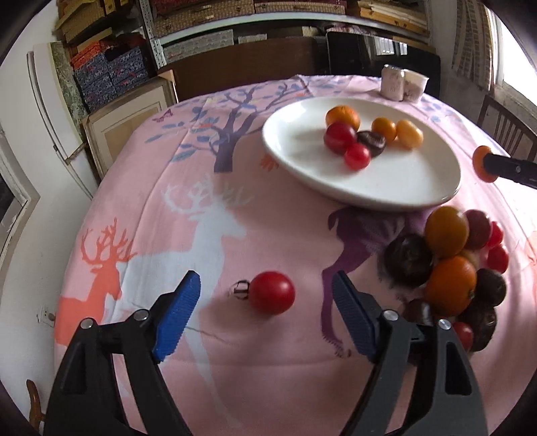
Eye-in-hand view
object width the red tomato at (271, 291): 0.03 meters
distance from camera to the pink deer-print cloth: 0.22 meters
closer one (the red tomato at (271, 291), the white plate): The red tomato
